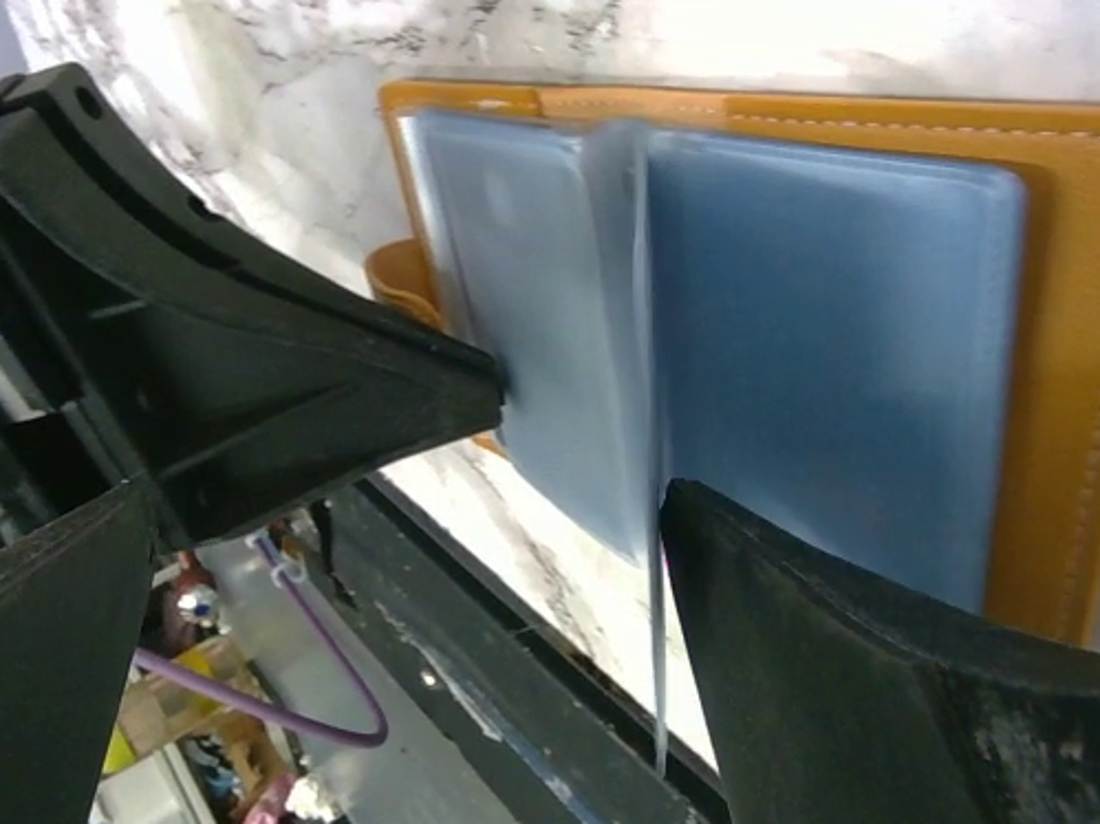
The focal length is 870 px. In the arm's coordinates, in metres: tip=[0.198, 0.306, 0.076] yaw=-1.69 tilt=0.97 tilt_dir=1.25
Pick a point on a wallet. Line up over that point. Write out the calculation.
Wallet: at (1076, 153)
Spot straight below the gripper: (618, 387)
Offset right in the image: about 0.054 m
Offset up in the image: about 0.068 m
Image right, in the arm's axes = (cos(yaw), sin(yaw)) = (cos(-1.69), sin(-1.69)) = (-0.119, -0.993)
Image up, in the arm's axes = (-sin(yaw), cos(yaw)) = (0.993, -0.119)
Move = offset right * image right + offset up * image up = 0.054 * (-0.119, -0.993) + 0.068 * (0.993, -0.119) = (0.061, -0.062) m
Goal = tip + move = (0.198, 0.306) + (0.061, -0.062) = (0.259, 0.244) m
Length of the move = sqrt(0.061^2 + (-0.062)^2) = 0.087 m
Lined up before moving (within 0.02 m)? 0.087 >= 0.02, so no
